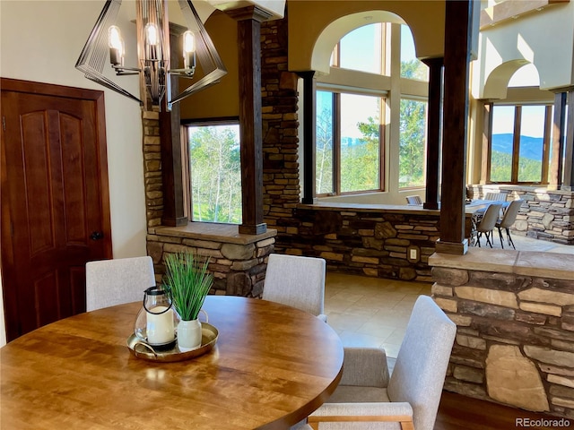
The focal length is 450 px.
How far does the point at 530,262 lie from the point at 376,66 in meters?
6.05

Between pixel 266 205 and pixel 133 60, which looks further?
pixel 266 205

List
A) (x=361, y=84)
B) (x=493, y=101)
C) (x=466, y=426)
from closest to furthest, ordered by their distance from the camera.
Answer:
1. (x=466, y=426)
2. (x=361, y=84)
3. (x=493, y=101)

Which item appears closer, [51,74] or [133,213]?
[51,74]

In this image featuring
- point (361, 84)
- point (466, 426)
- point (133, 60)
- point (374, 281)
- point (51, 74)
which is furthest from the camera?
point (361, 84)

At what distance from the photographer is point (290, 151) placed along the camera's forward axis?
5.96 m

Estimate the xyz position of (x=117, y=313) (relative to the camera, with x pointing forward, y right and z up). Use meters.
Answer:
(2.29, -0.87, -0.51)

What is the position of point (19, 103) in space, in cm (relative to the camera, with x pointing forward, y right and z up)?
(307, -185, 77)

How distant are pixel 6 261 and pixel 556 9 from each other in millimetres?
8626

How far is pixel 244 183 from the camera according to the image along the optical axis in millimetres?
3863

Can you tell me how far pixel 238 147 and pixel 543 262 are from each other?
4.05 metres

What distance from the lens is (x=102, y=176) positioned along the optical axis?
374cm

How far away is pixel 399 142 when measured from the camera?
27.1ft

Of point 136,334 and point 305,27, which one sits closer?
point 136,334

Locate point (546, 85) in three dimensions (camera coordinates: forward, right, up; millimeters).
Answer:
(7551, 4399, 2196)

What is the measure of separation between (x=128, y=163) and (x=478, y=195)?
7.47 metres

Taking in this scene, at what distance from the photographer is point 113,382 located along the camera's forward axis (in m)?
1.58

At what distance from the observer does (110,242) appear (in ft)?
12.6

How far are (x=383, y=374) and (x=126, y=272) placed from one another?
1628mm

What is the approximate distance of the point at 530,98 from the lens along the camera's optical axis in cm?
938

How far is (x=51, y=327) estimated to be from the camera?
6.89 feet

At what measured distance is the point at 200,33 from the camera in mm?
2316

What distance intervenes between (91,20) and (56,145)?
1.08 meters
